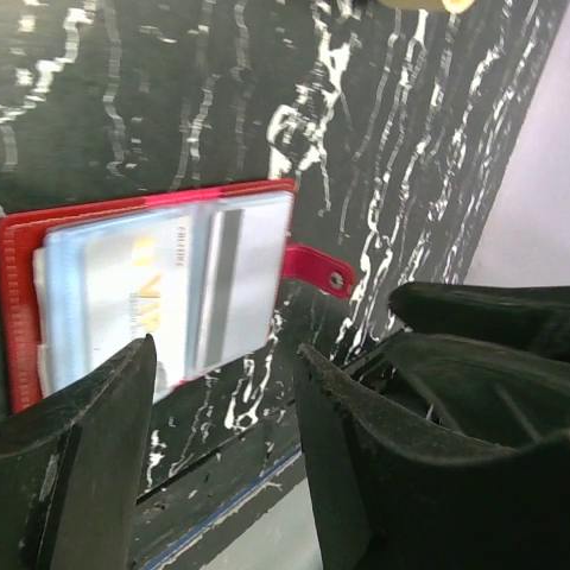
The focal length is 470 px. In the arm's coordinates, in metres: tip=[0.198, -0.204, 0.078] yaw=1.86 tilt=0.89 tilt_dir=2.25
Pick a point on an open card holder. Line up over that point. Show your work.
Open card holder: pixel (17, 297)
Where the gripper would land: (119, 287)
Error right in the picture ≈ -0.036 m
Error up in the picture ≈ 0.011 m (measured parallel to the ground, though from here the point appears below the landing spot)
Picture right, in the arm's axes = (cos(yaw), sin(yaw)) = (cos(1.86), sin(1.86)) = (-0.285, 0.958)
Picture up, in the arm's axes = (-sin(yaw), cos(yaw)) = (-0.958, -0.285)
Move = error right × picture right + error up × picture up = -0.036 × (-0.285, 0.958) + 0.011 × (-0.958, -0.285) = (0.000, -0.038) m
Goal = tip + move = (0.198, -0.204) + (0.000, -0.038) = (0.198, -0.242) m
Distance to move = √(0.000² + (-0.038)²) = 0.038 m
Lined up already (within 0.02 m)? 0.038 ≥ 0.02, so no
